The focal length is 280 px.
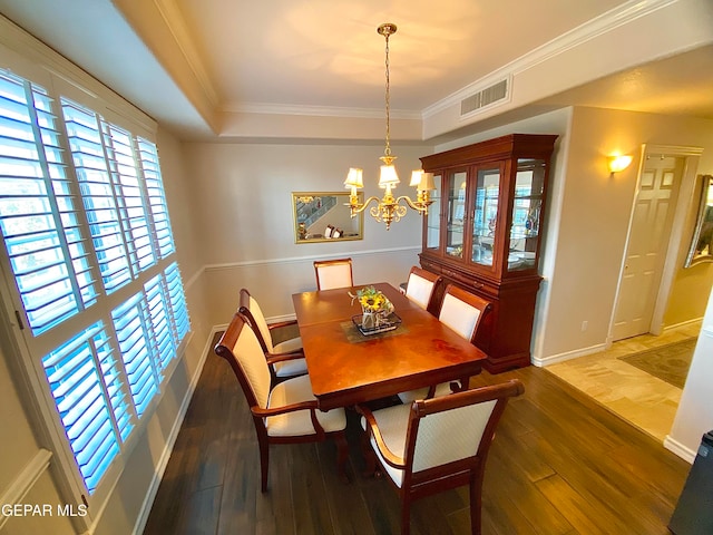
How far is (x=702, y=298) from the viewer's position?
3.57 m

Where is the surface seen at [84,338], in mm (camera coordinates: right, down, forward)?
(-1145, 297, 1182)

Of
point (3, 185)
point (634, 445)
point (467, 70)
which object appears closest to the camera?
point (3, 185)

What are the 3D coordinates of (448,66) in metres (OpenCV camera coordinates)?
(0.74, -1.62, 2.27)

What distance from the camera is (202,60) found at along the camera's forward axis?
2047mm

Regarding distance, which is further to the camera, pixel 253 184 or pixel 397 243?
pixel 397 243

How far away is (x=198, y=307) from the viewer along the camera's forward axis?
324cm

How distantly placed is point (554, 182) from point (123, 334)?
3435 millimetres

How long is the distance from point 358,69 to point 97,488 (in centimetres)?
296

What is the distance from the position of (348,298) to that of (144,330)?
1.56m

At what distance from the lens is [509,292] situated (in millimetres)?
2660

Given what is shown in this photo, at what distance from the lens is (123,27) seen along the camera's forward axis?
1080 mm

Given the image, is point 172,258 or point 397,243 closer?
point 172,258

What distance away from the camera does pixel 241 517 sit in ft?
5.09

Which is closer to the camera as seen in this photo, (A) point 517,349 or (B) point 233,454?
(B) point 233,454

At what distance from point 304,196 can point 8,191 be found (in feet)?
9.70

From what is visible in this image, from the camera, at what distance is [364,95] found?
2.86 meters

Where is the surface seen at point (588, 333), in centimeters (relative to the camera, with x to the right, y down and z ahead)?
(246, 70, 298)

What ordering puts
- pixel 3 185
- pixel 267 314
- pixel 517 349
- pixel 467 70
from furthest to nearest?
pixel 267 314 > pixel 517 349 > pixel 467 70 > pixel 3 185

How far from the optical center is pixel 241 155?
348 centimetres

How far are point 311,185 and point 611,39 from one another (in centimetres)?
298

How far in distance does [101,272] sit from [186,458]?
4.56ft

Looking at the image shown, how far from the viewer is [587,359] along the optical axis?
116 inches
